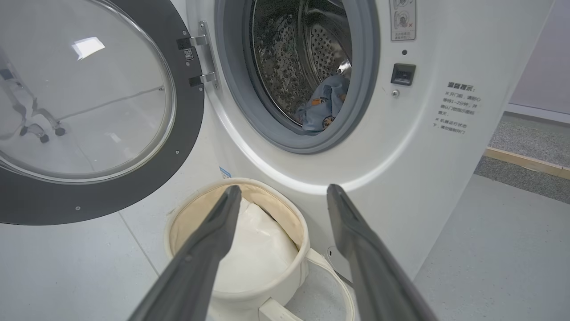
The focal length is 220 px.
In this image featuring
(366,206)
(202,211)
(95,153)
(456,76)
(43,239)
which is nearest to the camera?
(456,76)

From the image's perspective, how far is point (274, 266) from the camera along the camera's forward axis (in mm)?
467

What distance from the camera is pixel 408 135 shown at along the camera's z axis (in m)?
0.263

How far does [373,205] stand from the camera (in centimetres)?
33.8

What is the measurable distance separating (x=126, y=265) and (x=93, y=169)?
1.054 feet

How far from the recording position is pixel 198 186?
0.865 meters

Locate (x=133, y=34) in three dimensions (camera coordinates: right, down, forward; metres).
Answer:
(-0.267, -0.226, 0.386)

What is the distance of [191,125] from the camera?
534mm

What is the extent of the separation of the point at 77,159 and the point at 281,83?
1.741 ft

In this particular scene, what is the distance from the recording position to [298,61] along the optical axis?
0.717m

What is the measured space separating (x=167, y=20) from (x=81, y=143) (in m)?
0.284

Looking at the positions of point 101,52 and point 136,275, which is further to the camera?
point 136,275

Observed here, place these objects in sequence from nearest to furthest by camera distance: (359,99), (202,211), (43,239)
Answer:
(359,99)
(202,211)
(43,239)

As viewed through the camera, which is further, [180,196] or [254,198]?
[180,196]

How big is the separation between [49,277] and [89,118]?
50.7 centimetres

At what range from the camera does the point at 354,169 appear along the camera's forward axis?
353 millimetres

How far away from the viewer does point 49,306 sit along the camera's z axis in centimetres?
50.0

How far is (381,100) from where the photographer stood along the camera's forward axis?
0.276 meters

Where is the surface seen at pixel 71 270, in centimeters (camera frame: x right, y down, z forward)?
(-58.0, 30.4, 57.9)

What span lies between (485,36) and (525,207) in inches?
31.80

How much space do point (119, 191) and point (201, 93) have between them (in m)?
0.285

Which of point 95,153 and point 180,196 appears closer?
point 95,153

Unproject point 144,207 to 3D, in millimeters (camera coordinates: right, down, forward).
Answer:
(-500, 173, 793)
